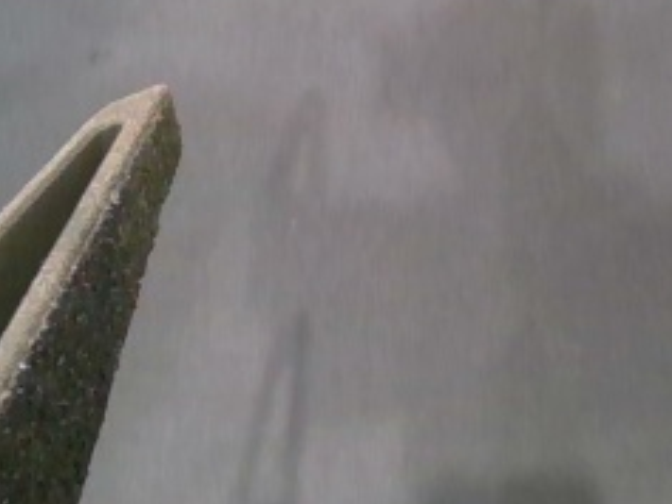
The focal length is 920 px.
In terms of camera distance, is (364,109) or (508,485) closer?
(508,485)

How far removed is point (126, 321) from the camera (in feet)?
0.36

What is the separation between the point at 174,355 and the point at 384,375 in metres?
0.05

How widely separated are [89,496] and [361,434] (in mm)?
64

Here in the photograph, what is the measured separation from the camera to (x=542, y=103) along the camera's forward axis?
0.23m

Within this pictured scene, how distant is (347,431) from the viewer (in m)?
0.22

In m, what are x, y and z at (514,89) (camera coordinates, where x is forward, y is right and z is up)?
(0.234, 0.047, 0.042)

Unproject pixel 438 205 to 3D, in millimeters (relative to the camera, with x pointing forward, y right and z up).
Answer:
(230, 26, 12)

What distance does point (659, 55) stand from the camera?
0.23 meters

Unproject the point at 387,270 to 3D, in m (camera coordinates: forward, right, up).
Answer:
(0.228, 0.013, -0.004)

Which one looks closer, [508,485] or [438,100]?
[508,485]

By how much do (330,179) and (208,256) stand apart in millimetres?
35

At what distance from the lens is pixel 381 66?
23.9cm

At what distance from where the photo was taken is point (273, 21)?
0.24 metres

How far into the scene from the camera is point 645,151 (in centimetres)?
22.6

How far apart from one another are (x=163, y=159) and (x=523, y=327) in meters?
0.13

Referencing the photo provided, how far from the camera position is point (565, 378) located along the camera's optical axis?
8.57 inches

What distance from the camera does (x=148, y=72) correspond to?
245mm

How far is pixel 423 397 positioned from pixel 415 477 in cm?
1.8

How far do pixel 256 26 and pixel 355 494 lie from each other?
0.398 feet
